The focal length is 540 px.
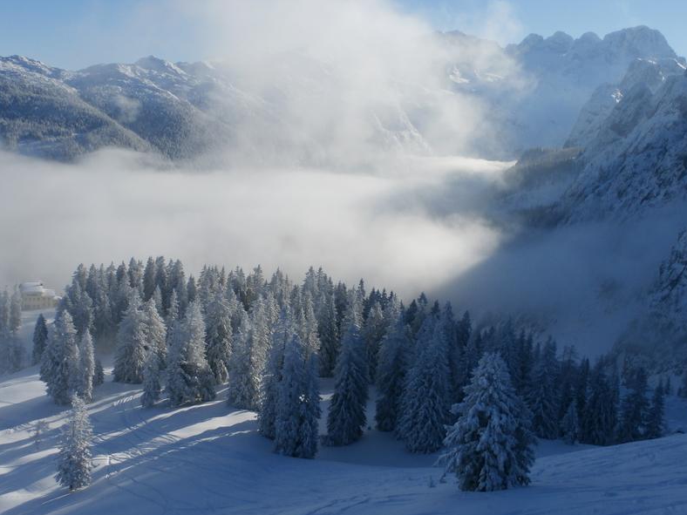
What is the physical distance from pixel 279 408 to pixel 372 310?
28.0m

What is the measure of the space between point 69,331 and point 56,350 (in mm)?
2355

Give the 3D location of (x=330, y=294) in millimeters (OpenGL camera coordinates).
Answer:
(-1879, -5487, -76903)

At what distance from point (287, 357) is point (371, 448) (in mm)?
12575

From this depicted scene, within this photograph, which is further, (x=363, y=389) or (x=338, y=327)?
(x=338, y=327)

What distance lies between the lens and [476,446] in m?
19.8

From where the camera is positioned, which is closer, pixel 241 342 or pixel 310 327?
pixel 241 342

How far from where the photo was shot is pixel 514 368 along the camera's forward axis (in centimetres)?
5639

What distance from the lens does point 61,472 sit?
30.7 meters

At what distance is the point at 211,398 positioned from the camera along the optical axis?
52.3m

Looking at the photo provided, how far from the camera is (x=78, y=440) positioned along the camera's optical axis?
3128 centimetres

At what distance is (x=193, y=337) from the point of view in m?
50.9

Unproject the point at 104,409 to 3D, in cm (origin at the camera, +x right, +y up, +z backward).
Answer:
(-2249, -1443, -4925)

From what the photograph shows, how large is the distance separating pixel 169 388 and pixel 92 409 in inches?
323

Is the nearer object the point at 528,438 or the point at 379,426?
the point at 528,438

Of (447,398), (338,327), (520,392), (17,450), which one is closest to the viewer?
(17,450)

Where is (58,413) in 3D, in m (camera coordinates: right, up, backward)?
(-27.95, -15.42, -51.15)

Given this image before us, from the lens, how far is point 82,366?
5431 cm

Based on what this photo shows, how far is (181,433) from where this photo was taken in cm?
4155

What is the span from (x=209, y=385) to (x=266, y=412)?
11276 mm

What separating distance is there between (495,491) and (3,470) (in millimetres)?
32376

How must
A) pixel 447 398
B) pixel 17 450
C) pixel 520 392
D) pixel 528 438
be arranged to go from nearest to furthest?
1. pixel 528 438
2. pixel 17 450
3. pixel 447 398
4. pixel 520 392

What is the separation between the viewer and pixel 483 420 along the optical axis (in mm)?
20568
